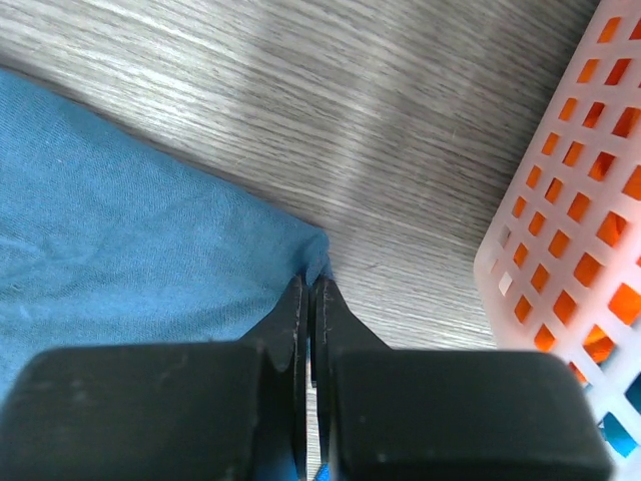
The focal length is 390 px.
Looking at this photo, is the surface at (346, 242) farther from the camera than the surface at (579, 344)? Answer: yes
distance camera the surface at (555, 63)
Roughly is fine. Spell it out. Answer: one hundred twenty-eight millimetres
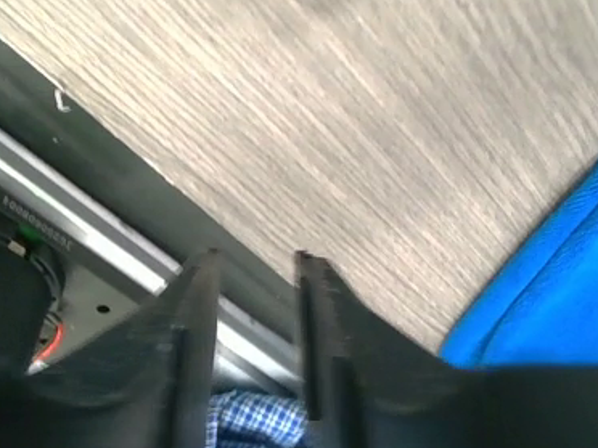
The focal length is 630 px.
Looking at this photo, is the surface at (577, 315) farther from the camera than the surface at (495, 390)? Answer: yes
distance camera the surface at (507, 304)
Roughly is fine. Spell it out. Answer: two hundred eighty-two millimetres
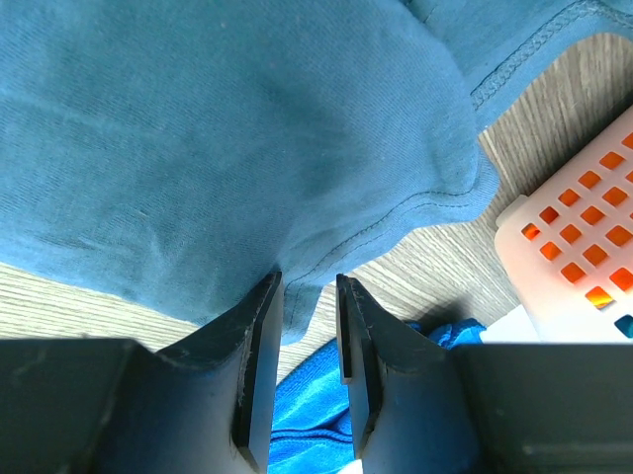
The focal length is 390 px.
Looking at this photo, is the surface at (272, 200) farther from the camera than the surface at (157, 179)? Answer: yes
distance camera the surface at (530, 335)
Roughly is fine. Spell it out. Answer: three hundred forty-four millimetres
